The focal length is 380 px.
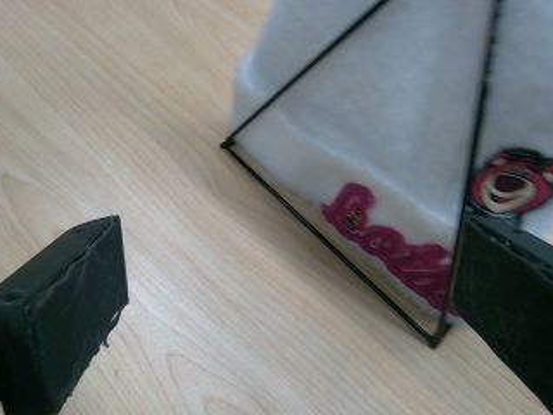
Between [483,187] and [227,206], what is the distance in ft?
0.479

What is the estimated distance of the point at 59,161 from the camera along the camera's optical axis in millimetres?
238

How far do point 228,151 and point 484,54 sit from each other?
6.73 inches

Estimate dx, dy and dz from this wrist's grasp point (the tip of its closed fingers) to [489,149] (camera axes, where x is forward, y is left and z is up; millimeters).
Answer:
(52, -88, 31)

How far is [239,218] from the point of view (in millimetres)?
244

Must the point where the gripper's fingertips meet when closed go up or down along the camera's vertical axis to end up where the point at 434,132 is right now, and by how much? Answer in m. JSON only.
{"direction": "up", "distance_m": 0.040}

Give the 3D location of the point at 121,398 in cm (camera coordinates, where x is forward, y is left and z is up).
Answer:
(17.2, 7.3, -9.0)

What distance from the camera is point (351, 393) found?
196 millimetres

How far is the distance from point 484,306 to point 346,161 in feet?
0.434

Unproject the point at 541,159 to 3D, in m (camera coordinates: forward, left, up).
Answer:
(0.161, -0.110, 0.020)

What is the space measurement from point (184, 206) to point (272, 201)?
59 millimetres

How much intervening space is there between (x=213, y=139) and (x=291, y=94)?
92mm

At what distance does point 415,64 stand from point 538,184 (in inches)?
2.91

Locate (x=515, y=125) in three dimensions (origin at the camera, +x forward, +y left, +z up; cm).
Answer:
(15.6, -9.6, 3.3)

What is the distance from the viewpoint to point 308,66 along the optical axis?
7.47 inches

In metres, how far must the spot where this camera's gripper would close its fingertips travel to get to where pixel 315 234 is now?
0.136

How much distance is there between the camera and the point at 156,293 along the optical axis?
0.204m

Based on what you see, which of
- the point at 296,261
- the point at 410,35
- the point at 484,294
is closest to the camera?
the point at 484,294

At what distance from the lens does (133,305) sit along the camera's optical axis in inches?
7.77

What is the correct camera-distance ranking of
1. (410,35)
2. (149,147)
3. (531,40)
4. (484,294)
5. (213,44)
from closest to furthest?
(484,294) < (531,40) < (410,35) < (149,147) < (213,44)

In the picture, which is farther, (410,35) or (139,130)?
(139,130)

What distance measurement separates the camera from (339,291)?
0.229 metres

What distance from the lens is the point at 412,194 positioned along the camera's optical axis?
19.1 centimetres

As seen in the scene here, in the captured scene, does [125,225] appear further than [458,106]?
Yes

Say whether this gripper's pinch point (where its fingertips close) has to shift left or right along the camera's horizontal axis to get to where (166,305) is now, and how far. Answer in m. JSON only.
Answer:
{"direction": "left", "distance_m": 0.063}

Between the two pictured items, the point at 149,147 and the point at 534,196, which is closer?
the point at 534,196

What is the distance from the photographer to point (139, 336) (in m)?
0.189
